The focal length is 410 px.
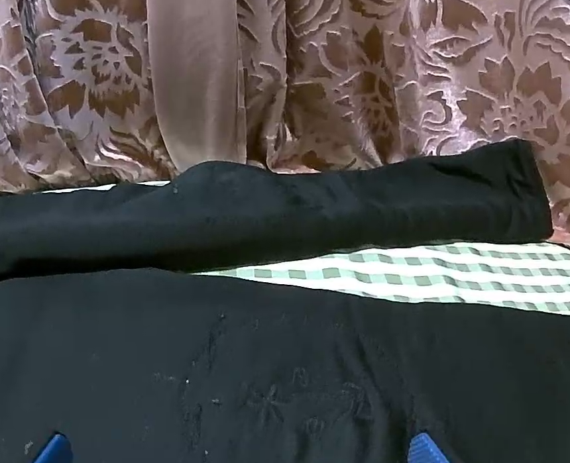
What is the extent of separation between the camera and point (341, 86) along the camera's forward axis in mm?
439

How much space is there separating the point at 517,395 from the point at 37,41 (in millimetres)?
536

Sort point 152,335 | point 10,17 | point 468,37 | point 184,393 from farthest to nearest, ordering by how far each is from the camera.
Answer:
1. point 468,37
2. point 10,17
3. point 152,335
4. point 184,393

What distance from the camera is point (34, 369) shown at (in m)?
0.198

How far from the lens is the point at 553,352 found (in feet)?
0.868

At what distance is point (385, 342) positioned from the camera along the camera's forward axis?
0.258 meters

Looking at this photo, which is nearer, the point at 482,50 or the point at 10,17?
the point at 10,17

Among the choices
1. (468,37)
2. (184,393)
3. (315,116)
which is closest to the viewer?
(184,393)

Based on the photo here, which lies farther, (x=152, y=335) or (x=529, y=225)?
(x=529, y=225)

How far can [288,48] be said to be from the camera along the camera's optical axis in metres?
0.416

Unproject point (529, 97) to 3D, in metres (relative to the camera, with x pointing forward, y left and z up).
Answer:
(0.397, -0.284, 0.171)

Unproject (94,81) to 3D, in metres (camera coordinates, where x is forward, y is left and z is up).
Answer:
(0.402, 0.203, 0.179)

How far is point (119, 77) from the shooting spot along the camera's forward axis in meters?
0.407

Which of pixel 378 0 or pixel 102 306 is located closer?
pixel 102 306

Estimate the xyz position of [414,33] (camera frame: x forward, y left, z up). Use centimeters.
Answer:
(39.1, -14.2, 22.0)

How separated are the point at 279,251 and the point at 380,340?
125 mm

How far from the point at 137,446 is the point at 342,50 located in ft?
1.342

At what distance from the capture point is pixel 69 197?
1.297ft

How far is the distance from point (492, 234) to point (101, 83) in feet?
1.523

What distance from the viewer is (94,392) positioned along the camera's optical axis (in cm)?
19.4

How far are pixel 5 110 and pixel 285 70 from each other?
1.068 ft

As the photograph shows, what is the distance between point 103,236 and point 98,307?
7.3cm

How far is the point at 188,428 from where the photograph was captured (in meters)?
0.186
